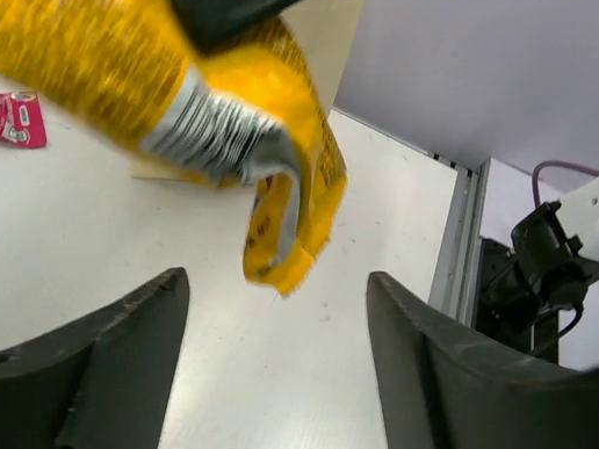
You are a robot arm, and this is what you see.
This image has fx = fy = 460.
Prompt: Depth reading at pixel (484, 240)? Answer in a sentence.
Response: It's about 604 mm away.

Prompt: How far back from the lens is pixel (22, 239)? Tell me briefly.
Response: Depth: 423 mm.

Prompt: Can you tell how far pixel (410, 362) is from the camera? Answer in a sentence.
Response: It's about 95 mm away.

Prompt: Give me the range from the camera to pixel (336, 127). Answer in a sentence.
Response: Pixel (336, 127) sits about 676 mm away.

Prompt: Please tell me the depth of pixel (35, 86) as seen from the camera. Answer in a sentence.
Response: I'd say 77 mm.

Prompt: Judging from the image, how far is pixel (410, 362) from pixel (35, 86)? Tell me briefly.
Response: Close to 88 mm.

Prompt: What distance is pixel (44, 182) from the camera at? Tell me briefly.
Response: 469 mm.

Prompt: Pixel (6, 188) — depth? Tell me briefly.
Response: 452 mm from the camera.

